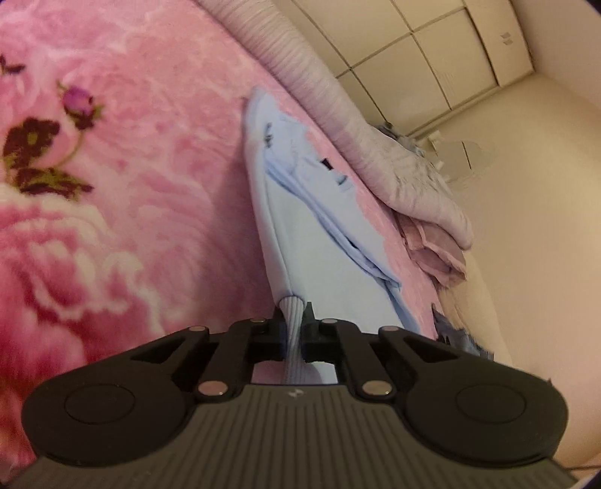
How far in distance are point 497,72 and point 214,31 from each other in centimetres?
279.8

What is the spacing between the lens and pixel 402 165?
3.998 ft

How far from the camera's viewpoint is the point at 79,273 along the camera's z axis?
0.341 ft

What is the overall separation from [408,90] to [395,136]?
0.569 m

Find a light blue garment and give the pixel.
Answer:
(300, 210)

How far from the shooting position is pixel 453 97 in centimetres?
213.1

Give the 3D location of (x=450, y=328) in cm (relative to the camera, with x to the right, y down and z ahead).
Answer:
(58.4, 32.9, 89.6)

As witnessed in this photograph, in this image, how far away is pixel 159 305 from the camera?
0.140 meters

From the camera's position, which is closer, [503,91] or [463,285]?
[463,285]

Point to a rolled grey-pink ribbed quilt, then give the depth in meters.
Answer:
[338, 98], 0.777 meters

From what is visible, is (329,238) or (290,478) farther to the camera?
(329,238)

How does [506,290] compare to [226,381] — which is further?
[506,290]

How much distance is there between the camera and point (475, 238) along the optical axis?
1540 mm

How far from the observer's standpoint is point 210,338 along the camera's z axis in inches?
3.62

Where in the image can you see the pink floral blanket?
(131, 169)

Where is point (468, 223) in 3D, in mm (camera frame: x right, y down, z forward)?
(873, -86, 1214)

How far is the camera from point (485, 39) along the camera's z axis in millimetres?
1585

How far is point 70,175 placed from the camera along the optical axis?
117 millimetres

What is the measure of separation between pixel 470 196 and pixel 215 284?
2.066 m
